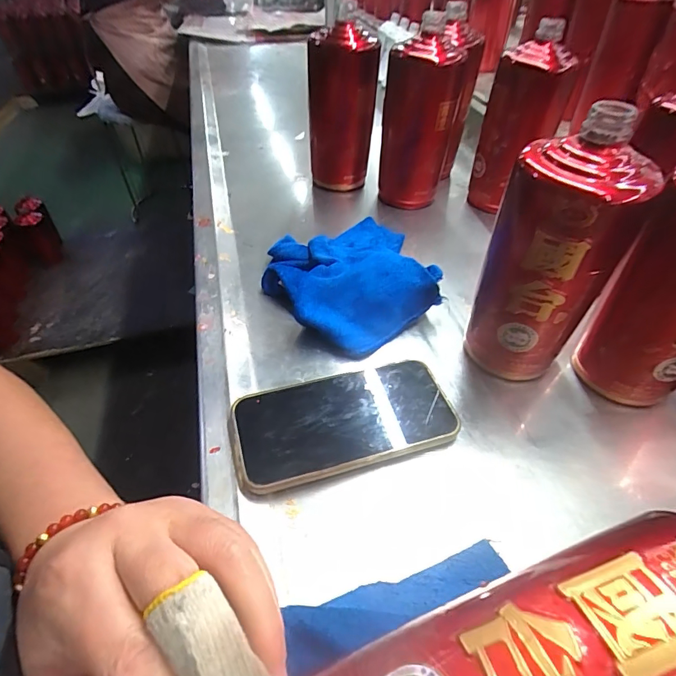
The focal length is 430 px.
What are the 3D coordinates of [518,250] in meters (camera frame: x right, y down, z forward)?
(0.123, -0.059, 0.295)

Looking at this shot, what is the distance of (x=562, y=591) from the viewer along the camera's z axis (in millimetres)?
143

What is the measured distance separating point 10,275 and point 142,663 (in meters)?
1.418

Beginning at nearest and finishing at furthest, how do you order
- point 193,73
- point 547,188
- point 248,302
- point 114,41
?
point 547,188 < point 248,302 < point 193,73 < point 114,41

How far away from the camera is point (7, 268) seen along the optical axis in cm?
123.0

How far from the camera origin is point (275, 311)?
0.418 m

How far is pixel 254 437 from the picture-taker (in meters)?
0.304

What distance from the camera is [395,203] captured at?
0.551 m

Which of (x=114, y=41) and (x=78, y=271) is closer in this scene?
(x=114, y=41)

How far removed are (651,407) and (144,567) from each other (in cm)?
36.9

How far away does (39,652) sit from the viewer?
0.159 m

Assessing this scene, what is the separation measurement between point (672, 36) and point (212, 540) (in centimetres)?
66.5

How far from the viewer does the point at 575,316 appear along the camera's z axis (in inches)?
12.15

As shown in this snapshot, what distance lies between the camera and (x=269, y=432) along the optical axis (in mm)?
307

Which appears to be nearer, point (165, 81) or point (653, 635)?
point (653, 635)

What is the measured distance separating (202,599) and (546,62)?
1.706ft

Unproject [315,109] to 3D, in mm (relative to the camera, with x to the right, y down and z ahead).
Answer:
(-29, -301, 573)

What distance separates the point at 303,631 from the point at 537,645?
0.356 ft

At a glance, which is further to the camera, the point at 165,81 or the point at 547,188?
the point at 165,81

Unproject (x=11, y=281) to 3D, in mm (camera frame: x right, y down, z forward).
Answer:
(-914, -160, 1216)

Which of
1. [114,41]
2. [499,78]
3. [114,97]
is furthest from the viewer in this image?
[114,97]

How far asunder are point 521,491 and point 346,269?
0.226 meters

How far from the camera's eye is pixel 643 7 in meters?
0.499
